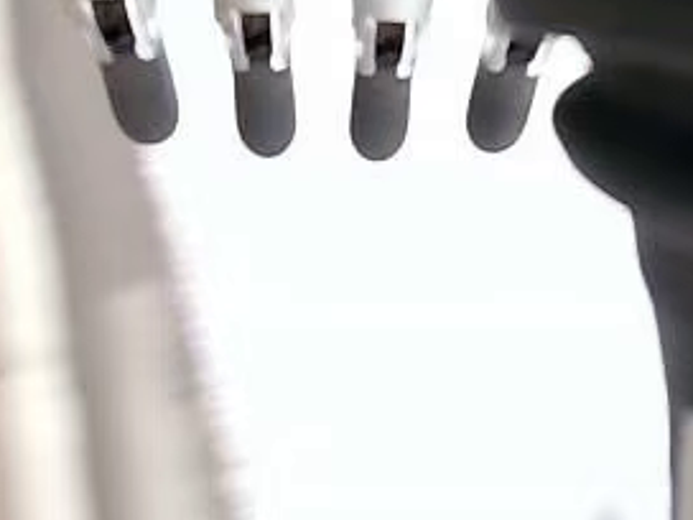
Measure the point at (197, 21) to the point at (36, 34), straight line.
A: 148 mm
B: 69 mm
A
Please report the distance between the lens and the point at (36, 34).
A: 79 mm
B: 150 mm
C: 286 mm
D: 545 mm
D
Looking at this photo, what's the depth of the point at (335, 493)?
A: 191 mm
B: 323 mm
B
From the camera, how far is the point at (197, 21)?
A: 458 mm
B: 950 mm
A
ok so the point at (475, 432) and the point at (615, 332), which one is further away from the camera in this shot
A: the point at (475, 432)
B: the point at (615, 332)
B
